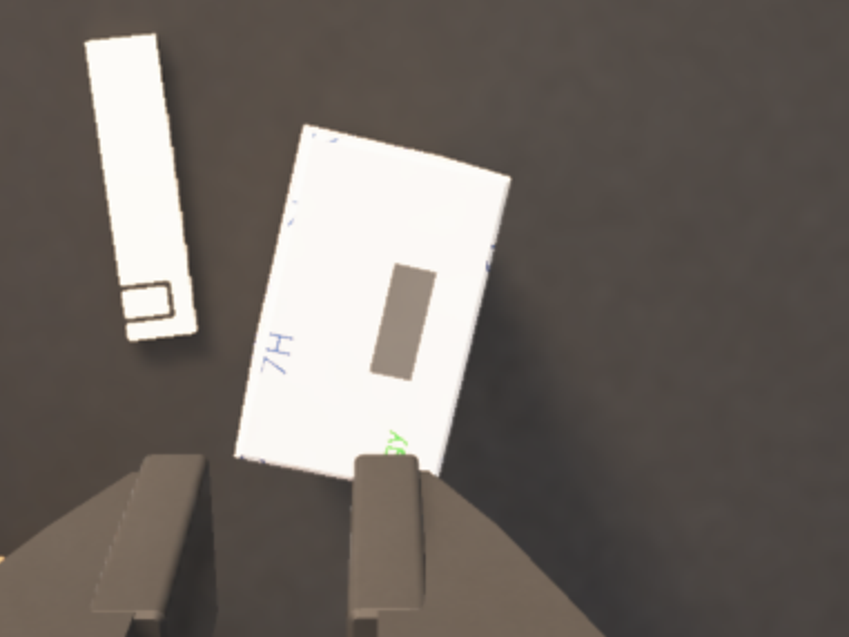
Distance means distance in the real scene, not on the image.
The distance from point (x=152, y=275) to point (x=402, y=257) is 3.8 inches.
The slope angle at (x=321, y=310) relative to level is 0 degrees.
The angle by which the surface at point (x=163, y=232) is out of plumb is 90 degrees.
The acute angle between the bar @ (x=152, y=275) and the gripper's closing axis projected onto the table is 84 degrees.
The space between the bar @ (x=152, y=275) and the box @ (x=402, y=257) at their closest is 0.5 inches.
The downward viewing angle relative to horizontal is 78 degrees.
